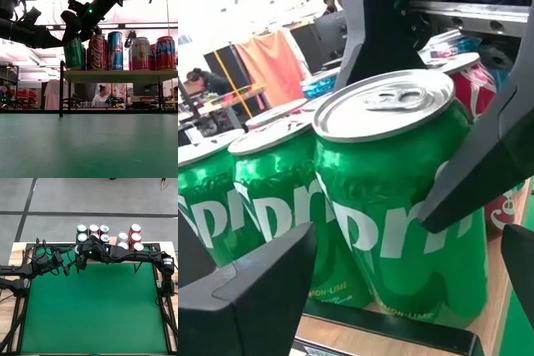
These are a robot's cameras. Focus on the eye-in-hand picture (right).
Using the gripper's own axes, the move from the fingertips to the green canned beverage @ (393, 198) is 1 centimetre left, 1 centimetre up and 1 centimetre forward.
